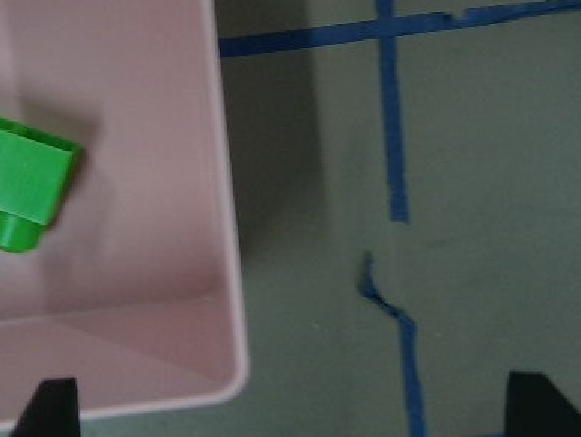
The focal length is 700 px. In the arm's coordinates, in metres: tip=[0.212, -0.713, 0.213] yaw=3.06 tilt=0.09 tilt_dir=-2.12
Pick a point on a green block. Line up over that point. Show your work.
Green block: at (8, 168)
Where the gripper would land: (244, 235)
Error right in the picture ~ -0.112 m
Error up in the picture ~ 0.042 m
Picture right, in the arm's axes = (cos(yaw), sin(yaw)) = (cos(3.06), sin(3.06)) = (-0.997, 0.082)
Picture up, in the arm's axes = (-sin(yaw), cos(yaw)) = (-0.082, -0.997)
Move = error right * picture right + error up * picture up = -0.112 * (-0.997, 0.082) + 0.042 * (-0.082, -0.997) = (0.108, -0.051) m
Target = tip + move = (0.212, -0.713) + (0.108, -0.051) = (0.320, -0.764) m
Length of the move = sqrt(0.108**2 + (-0.051)**2) = 0.119 m
Lined up already (within 0.02 m)? 0.119 >= 0.02, so no
